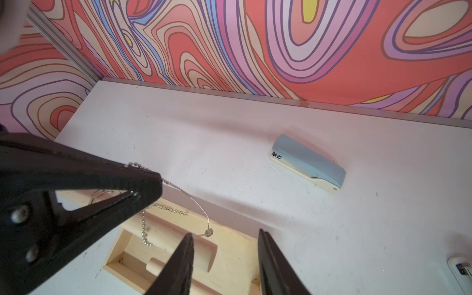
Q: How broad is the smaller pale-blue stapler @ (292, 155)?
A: ~6.0cm
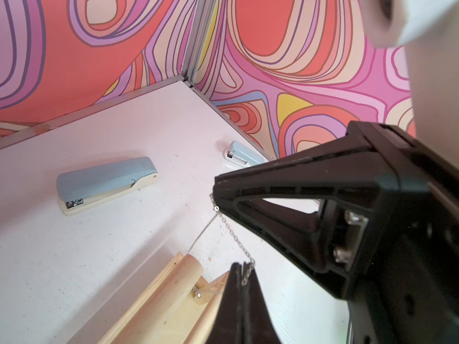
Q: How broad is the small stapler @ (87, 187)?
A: ~6.3cm
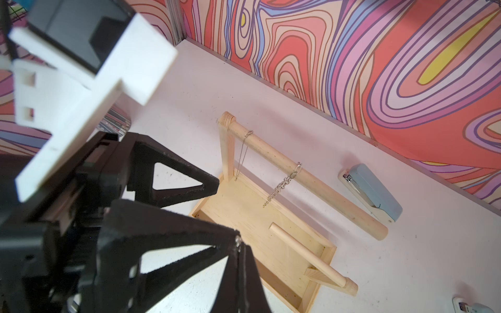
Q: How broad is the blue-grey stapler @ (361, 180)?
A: ~6.5cm
